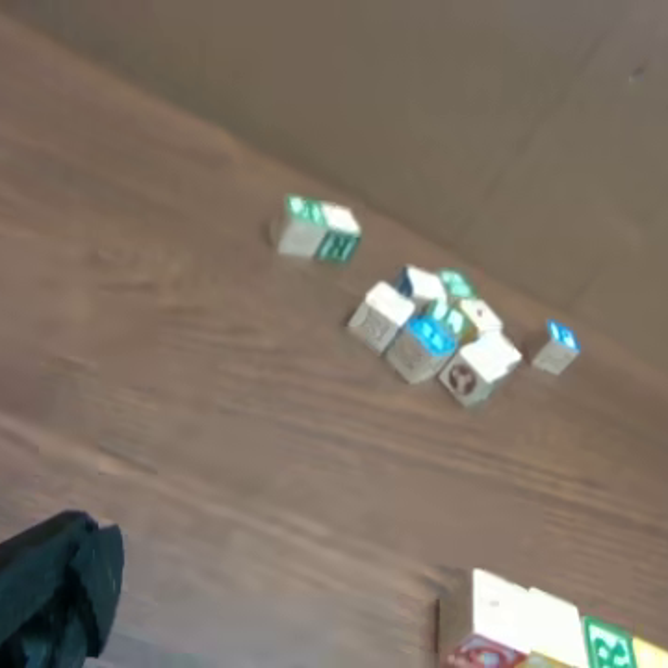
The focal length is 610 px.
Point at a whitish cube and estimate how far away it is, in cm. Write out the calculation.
Position in the image: (483, 603)
Edge pixels: (438, 618), (524, 618)
Size in pixels = 524 - 438 = 86 px
True size ≈ 3.9 cm
Distance from the camera = focal length × true size / size in pixels = 610 × 3.9 / 86 = 27.7 cm
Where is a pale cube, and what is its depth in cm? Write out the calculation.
Position in the image: (483, 362)
Edge pixels: (459, 349), (498, 383)
Size in pixels = √((498 - 459)² + (383 - 349)²) = 52 px
True size ≈ 3.5 cm
Distance from the camera = focal length × true size / size in pixels = 610 × 3.5 / 52 = 41.1 cm
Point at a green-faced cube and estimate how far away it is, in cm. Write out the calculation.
Position in the image: (314, 232)
Edge pixels: (276, 222), (358, 240)
Size in pixels = √((358 - 276)² + (240 - 222)²) = 84 px
True size ≈ 6.3 cm
Distance from the camera = focal length × true size / size in pixels = 610 × 6.3 / 84 = 45.8 cm
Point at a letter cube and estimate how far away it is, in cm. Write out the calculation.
Position in the image: (385, 312)
Edge pixels: (362, 341), (398, 291)
Size in pixels = √((398 - 362)² + (341 - 291)²) = 62 px
True size ≈ 4.2 cm
Distance from the camera = focal length × true size / size in pixels = 610 × 4.2 / 62 = 41.3 cm
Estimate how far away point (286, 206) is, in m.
0.437
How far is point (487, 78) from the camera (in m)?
0.526
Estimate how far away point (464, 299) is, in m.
0.469
